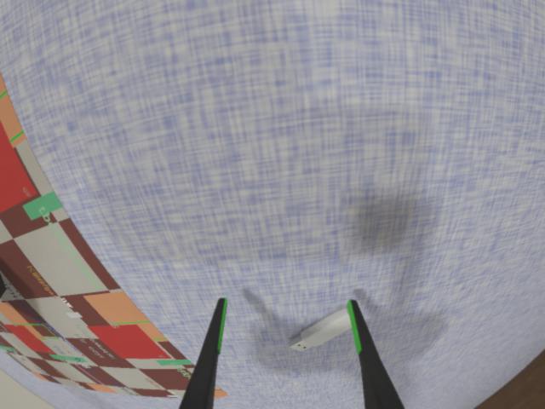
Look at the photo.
Which is the closer of the two, the surface at (449, 353) or the surface at (522, 277)? Reply in plain English. Answer: The surface at (522, 277) is in front.
Could you check if the USB stick @ (323, 331) is closer to the camera than 30 centimetres? Return a boolean. Answer: true
Distance between the surface at (522, 277) and the USB stick @ (323, 331) please
A rough figure will do. Reply in plain English. Answer: About 18 centimetres, straight-line.
